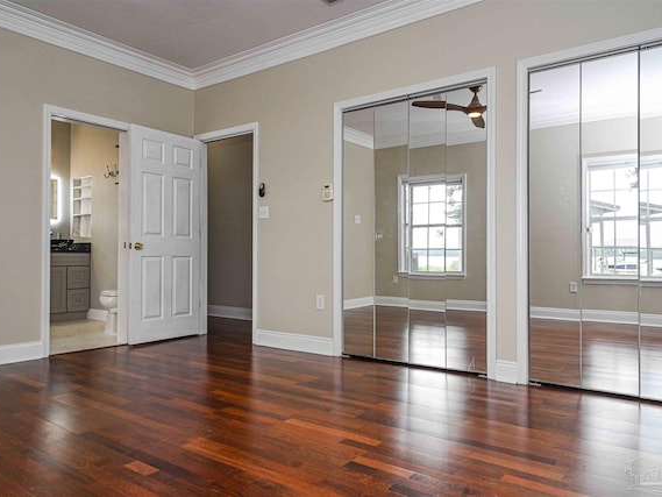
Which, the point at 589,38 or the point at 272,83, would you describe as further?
the point at 272,83

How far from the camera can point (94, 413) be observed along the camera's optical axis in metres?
2.72

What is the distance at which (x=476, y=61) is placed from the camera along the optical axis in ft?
12.1

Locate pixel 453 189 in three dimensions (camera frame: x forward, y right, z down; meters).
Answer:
(3.83, 0.92, -0.45)

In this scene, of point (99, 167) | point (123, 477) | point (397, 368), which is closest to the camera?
point (123, 477)

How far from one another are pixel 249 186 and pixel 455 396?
439 cm

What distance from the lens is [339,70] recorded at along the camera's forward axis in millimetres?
4449

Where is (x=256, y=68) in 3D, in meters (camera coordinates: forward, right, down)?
(5.01, -0.74, -1.80)

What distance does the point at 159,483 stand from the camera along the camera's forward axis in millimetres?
1892

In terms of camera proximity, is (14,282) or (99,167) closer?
(14,282)

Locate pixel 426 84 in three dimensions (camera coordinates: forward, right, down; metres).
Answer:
(3.94, 0.74, -1.28)

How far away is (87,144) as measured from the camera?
6.73 meters

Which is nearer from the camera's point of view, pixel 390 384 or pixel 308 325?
pixel 390 384

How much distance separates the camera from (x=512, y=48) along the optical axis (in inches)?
140

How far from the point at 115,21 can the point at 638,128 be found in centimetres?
406

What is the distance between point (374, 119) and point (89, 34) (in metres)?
2.68

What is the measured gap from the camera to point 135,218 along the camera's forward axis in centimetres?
478

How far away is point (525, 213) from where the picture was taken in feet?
11.5

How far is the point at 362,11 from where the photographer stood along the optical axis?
13.4ft

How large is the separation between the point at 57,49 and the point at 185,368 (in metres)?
3.02

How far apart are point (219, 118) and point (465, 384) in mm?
3661

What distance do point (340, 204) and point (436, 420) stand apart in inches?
88.3

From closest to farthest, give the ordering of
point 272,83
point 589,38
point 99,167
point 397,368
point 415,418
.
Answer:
point 415,418 < point 589,38 < point 397,368 < point 272,83 < point 99,167
